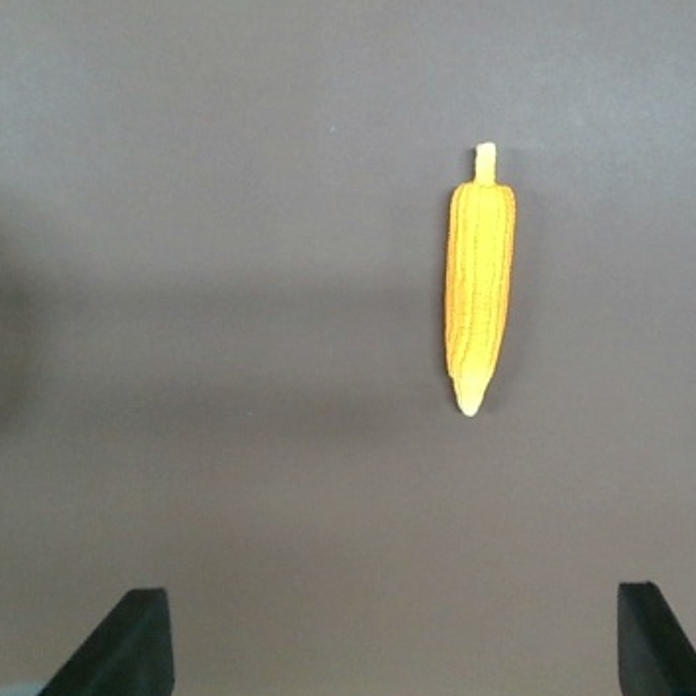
Tell me the actual length of the corn. Measure in mm. Answer: 205 millimeters
need width of the corn
Measure in mm. Answer: 47 millimeters
Find the distance between the corn and the camera. Measure in mm. Answer: 548 millimeters
